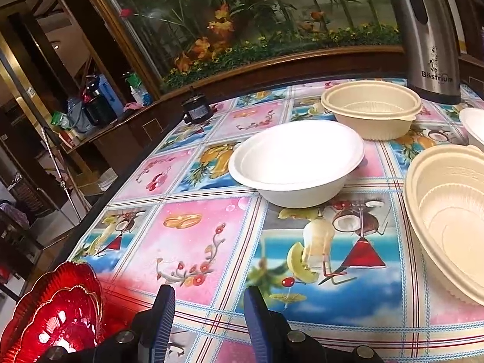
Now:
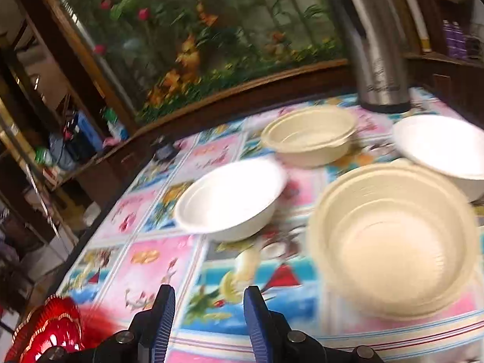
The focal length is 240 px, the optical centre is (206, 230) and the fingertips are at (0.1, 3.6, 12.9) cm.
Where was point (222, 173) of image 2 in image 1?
[284, 130]
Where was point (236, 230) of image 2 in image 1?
[307, 194]
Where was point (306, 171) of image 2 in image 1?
[369, 143]
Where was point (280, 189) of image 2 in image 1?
[359, 153]
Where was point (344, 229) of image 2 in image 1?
[424, 207]
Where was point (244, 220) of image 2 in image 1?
[319, 183]
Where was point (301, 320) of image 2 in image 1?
[388, 306]
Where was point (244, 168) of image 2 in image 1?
[310, 127]
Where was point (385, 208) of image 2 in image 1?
[460, 194]
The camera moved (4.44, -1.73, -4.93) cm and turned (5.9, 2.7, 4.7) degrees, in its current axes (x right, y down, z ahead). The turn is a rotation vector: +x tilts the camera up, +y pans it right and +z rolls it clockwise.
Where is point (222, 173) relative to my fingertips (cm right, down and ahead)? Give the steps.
In image 1: (284, 130)
Lens distortion: too large to triangulate
Depth: about 30.8 cm
Right of the camera: about 2.2 cm
Down from the camera: about -7.5 cm
From the fingertips = (right, down, depth) - fingertips = (2.2, -7.5, 30.8) - (0.1, 3.6, 12.9) = (2.1, -11.1, 17.9) cm
Would closing now pinch that exact spot? no
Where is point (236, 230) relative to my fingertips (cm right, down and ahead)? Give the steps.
In image 1: (307, 194)
Lens distortion: too large to triangulate
Depth: about 23.1 cm
Right of the camera = (x - centre x) * depth / focal length = (236 - 206) * 23.1 / 240 = 2.9 cm
Down from the camera = (y - centre y) * depth / focal length = (230 - 230) * 23.1 / 240 = 0.0 cm
From the fingertips = (right, down, depth) - fingertips = (2.9, 0.0, 23.1) - (0.1, 3.6, 12.9) = (2.8, -3.6, 10.2) cm
Would closing now pinch that exact spot? no
